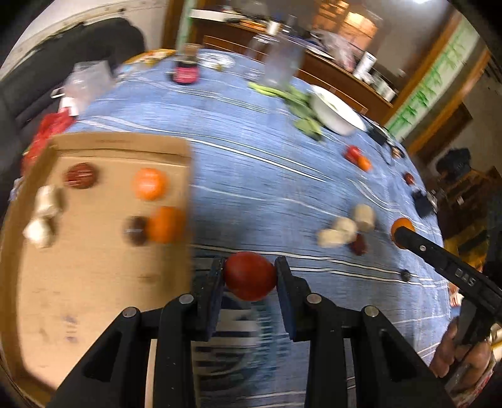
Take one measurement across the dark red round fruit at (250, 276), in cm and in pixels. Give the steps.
Physical size ≈ 3.0 cm
Opposite edges: (250, 251), (250, 301)
Size in the image = 301 - 251 = 50 px
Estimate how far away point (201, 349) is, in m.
0.134
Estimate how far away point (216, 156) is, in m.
0.243
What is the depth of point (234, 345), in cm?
14.3
